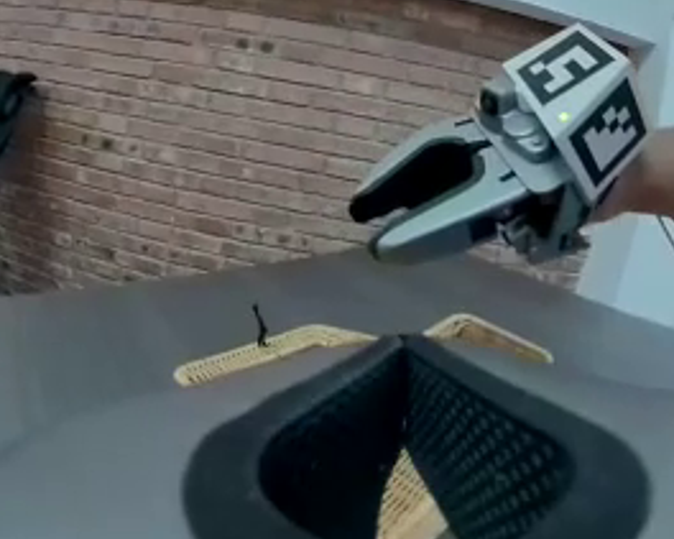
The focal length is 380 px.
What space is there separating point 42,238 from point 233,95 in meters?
0.873

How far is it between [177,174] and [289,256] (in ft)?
1.340

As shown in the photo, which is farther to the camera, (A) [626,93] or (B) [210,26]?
(B) [210,26]

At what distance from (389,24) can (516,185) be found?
89.8 centimetres

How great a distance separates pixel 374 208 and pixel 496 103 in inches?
4.52

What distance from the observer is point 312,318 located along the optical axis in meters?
0.613

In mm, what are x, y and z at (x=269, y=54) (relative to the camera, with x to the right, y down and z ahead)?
(-202, -570, 940)

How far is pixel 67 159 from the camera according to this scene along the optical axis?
111.3cm

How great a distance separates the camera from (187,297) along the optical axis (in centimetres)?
60.6

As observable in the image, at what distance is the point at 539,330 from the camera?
0.643m

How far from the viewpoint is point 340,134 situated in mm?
1010

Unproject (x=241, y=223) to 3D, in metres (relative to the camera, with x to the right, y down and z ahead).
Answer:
(-0.281, -0.126, 1.133)

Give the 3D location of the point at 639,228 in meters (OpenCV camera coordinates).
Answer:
(0.790, -0.060, 0.844)

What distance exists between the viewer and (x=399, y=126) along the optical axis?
988mm

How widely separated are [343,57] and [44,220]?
1.142 meters

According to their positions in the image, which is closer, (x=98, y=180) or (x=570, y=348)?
(x=570, y=348)

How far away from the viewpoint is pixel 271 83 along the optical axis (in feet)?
3.184

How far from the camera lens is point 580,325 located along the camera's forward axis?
0.667 metres

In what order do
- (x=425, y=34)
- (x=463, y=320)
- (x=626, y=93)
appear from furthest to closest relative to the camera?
(x=425, y=34) → (x=463, y=320) → (x=626, y=93)

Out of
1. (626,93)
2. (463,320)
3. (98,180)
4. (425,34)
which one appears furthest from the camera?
(98,180)

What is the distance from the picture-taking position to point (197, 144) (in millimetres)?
1055

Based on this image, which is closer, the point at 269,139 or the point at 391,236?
the point at 391,236

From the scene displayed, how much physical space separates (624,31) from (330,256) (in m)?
0.955
